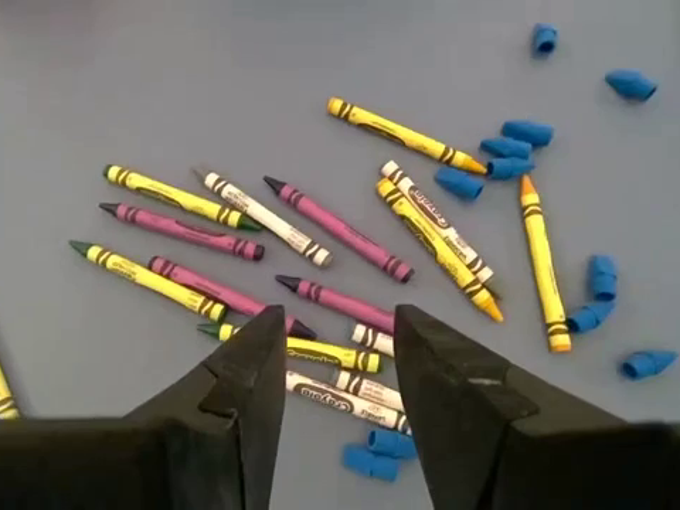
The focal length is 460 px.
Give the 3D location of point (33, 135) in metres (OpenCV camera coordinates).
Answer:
(-0.177, -0.069, 0.249)

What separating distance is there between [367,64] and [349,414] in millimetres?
194

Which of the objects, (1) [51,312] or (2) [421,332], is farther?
(1) [51,312]

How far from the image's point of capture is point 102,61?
26.4 centimetres

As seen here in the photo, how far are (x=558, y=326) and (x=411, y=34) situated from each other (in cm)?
18.3

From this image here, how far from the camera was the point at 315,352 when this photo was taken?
220mm

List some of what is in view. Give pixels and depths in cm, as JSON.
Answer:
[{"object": "unsorted crayons", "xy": [313, 289], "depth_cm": 22.7}]

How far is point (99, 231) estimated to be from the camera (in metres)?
0.235

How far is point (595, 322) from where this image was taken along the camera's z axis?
0.749 ft

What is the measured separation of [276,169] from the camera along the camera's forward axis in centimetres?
24.9

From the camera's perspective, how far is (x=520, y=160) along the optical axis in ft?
0.818

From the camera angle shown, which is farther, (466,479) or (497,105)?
(497,105)

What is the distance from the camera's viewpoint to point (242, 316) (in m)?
0.227

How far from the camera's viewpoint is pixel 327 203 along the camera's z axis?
0.805 feet

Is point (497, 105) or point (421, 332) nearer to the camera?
point (421, 332)

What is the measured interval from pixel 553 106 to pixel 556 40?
45mm

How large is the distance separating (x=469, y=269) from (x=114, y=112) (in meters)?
0.215

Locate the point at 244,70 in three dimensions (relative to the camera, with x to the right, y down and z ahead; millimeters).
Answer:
(-57, -109, 266)
